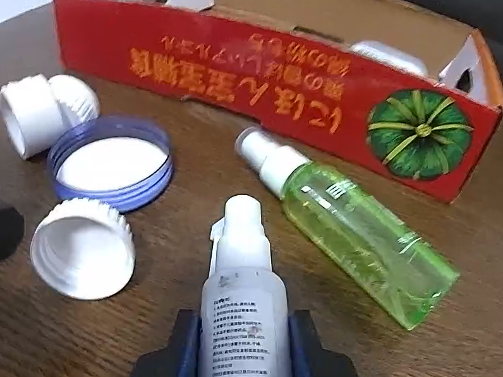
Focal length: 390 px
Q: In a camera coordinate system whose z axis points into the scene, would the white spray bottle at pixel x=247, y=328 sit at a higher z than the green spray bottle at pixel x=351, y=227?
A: no
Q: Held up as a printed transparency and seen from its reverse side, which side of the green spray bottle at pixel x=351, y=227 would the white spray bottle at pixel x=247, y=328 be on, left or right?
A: right
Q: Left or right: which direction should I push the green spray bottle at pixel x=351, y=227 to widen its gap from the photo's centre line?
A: right
